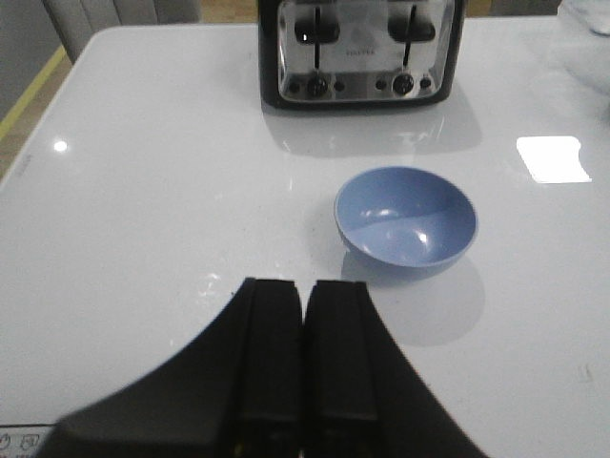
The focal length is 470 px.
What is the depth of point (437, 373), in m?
0.393
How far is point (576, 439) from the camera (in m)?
0.356
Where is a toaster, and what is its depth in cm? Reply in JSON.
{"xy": [329, 52], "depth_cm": 59.6}
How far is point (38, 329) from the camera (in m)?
0.426
